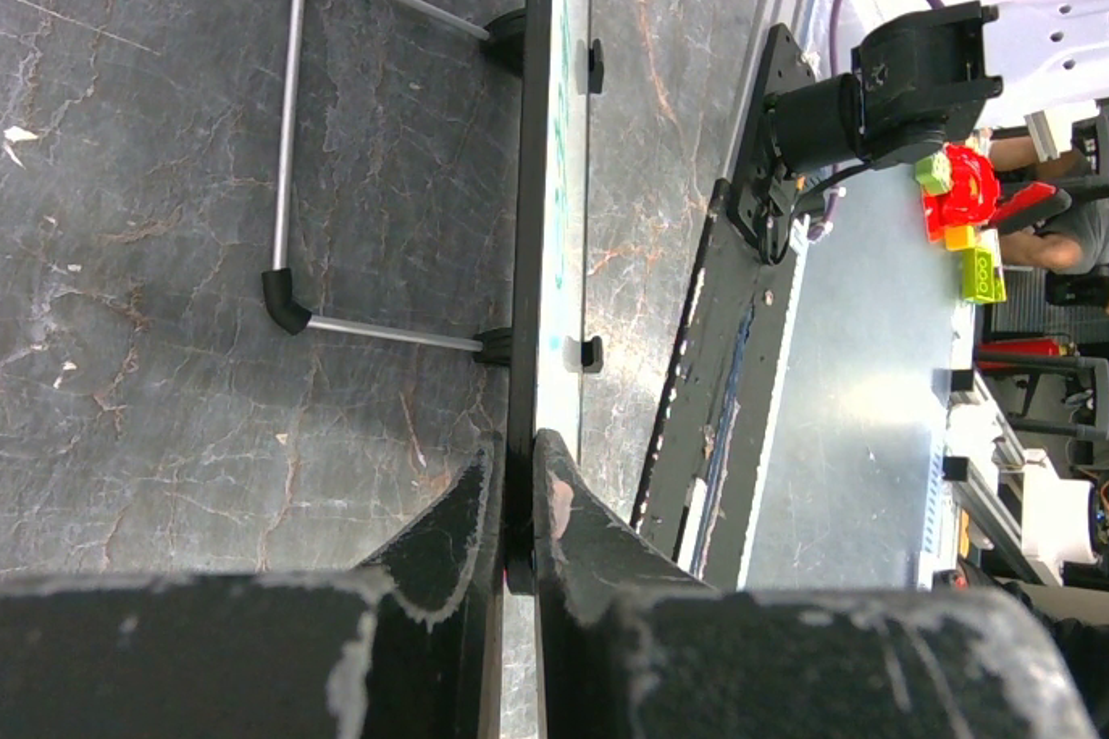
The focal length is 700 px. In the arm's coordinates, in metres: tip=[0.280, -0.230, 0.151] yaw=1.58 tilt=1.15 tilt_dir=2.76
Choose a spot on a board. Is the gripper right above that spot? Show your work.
Board: pixel (538, 213)
Spot straight below the gripper: (264, 448)
Offset right in the picture ≈ -0.007 m (measured parallel to the ground, though from here the point appears right of the landing spot)
Offset up in the picture ≈ 0.046 m
Picture right, in the arm's axes = (cos(yaw), sin(yaw)) = (cos(1.58), sin(1.58)) = (-0.009, 1.000)
Picture up, in the arm's axes = (-sin(yaw), cos(yaw)) = (-1.000, -0.009)
Move = offset right × picture right + offset up × picture up = -0.007 × (-0.009, 1.000) + 0.046 × (-1.000, -0.009) = (-0.046, -0.007) m
New position = tip + move = (0.280, -0.230) + (-0.046, -0.007) = (0.234, -0.237) m
Distance to move = √((-0.046)² + (-0.007)²) = 0.047 m
Lined up (within 0.02 m)? 0.047 ≥ 0.02, so no
